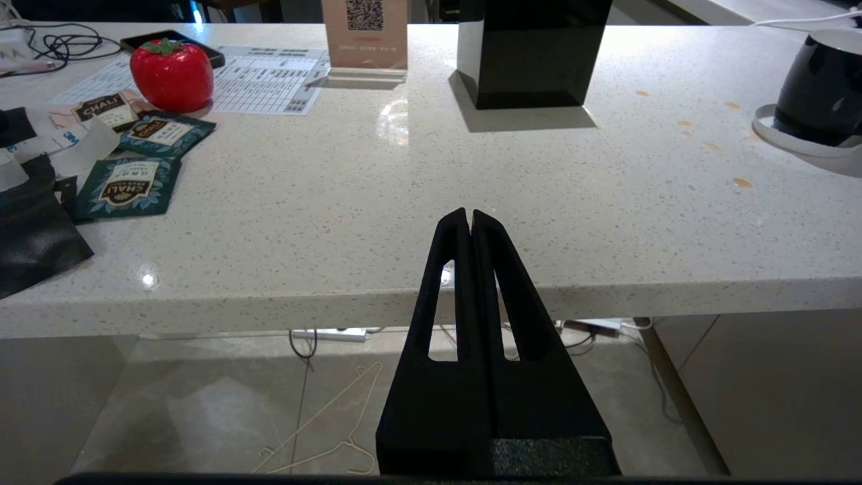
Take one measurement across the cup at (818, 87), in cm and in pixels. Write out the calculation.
Real span ≈ 11.0 cm
Opposite edges: (818, 30), (818, 142)
Span in pixels = 142 - 30 = 112 px
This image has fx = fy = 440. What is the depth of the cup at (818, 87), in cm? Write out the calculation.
Depth = focal length * real span / span in pixels = 440 * 11.0 / 112 = 43.2 cm
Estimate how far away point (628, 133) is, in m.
0.486
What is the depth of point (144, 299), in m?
0.303
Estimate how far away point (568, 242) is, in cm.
34.9
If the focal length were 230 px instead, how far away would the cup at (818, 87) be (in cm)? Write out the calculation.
Depth = focal length * real span / span in pixels = 230 * 11.0 / 112 = 22.6 cm
